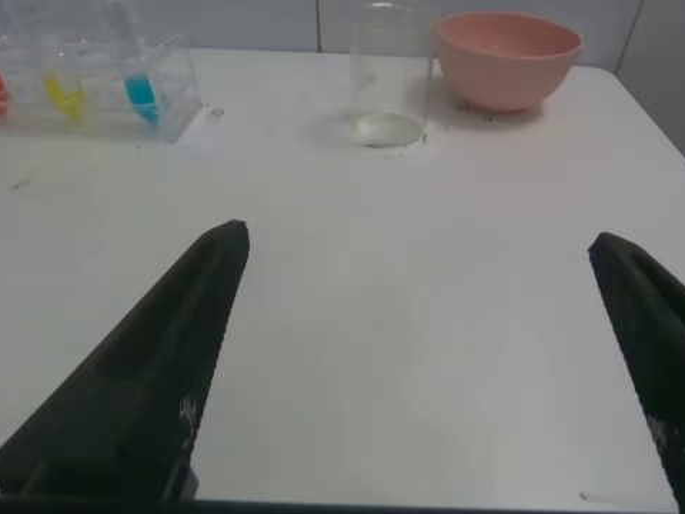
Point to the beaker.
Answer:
[391, 79]

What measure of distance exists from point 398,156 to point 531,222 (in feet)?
0.45

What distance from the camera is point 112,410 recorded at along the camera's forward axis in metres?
0.07

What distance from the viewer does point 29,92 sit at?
1.508 feet

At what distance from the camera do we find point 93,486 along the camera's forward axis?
6.6 centimetres

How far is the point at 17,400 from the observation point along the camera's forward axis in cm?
25.2

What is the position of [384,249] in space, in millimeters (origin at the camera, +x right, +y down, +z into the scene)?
(31, -6, 330)

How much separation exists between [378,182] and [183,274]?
309 millimetres

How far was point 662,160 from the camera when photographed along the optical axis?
1.358 feet

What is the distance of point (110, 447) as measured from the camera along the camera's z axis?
66mm

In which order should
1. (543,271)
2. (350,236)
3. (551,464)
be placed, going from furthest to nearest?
(350,236)
(543,271)
(551,464)

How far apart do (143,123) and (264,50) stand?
0.765 ft

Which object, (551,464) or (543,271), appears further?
(543,271)

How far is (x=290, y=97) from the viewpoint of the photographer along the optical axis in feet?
1.72

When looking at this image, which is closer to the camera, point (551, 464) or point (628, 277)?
point (628, 277)

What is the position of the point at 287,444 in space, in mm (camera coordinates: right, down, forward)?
(-26, 91, 227)

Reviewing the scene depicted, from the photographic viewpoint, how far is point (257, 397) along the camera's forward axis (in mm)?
247

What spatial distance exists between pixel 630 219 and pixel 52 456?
396 millimetres
